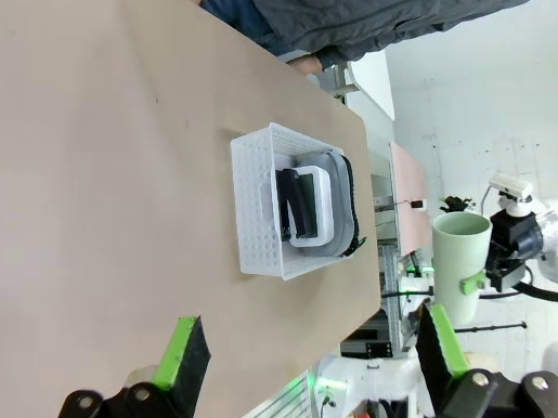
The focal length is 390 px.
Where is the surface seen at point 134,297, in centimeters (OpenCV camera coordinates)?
(-15.0, 9.2, 38.4)

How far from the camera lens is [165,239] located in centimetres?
43.3

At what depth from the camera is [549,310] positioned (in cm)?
263.1

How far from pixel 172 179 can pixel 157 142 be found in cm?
4.8

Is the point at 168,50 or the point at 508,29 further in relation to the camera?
the point at 508,29

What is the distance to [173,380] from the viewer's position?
112mm

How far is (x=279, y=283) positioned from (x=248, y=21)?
49.3 cm

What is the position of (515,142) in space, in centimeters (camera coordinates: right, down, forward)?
(199.3, -55.5, 287.2)

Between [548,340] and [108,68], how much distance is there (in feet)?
11.57

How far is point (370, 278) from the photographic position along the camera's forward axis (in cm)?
108.4

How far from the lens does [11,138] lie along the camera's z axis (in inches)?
10.85

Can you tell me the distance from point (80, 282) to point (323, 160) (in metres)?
0.48

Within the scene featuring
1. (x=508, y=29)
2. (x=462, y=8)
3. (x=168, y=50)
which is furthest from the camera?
(x=508, y=29)

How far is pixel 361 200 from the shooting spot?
42.29 inches

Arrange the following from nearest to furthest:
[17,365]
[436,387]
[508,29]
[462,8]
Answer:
[436,387], [17,365], [462,8], [508,29]

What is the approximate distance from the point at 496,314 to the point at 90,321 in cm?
331.1

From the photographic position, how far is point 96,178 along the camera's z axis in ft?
1.17

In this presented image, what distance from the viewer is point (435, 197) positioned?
3252mm

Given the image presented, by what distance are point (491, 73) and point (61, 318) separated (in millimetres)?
3562

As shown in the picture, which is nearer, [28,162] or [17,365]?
[17,365]

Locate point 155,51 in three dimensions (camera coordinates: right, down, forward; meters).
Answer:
(-0.151, -0.191, 0.436)

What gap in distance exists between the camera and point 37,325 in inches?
11.10

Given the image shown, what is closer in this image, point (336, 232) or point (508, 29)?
point (336, 232)
